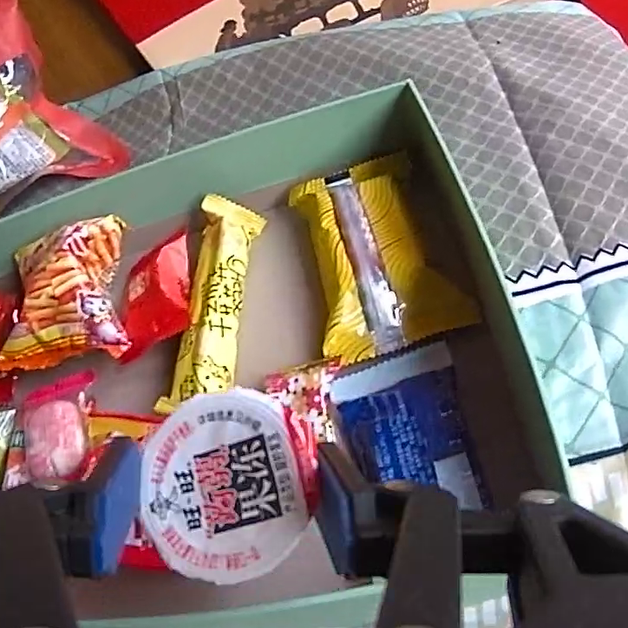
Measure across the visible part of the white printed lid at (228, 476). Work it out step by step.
True size ~ 4.4 cm
Endpoints: (225, 586), (231, 388)
Apparent size = sqrt((231 - 225)**2 + (586 - 388)**2) = 198 px
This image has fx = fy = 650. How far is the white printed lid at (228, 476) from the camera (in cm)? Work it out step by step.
Depth = focal length * true size / apparent size = 650 * 4.4 / 198 = 14.4 cm
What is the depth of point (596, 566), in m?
0.069
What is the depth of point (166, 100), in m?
0.482
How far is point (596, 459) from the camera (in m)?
0.215
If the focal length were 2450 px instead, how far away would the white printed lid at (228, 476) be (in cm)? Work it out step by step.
Depth = focal length * true size / apparent size = 2450 * 4.4 / 198 = 54.4 cm
